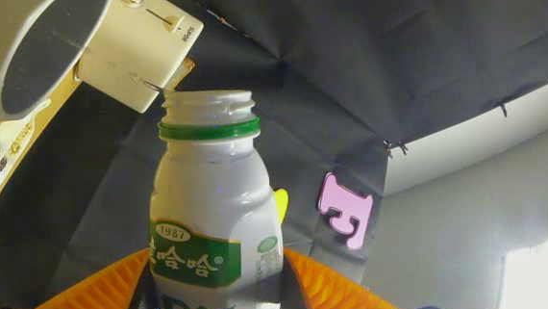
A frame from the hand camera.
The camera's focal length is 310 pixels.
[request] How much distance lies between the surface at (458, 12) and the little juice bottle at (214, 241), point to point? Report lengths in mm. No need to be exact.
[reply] about 854mm
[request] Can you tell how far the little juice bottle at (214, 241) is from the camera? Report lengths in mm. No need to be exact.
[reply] about 99mm
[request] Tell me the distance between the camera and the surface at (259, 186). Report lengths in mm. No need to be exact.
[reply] about 109mm
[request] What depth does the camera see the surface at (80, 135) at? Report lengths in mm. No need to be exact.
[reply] about 603mm
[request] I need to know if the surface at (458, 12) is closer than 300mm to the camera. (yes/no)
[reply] no
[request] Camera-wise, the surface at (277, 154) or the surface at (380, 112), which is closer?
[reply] the surface at (277, 154)
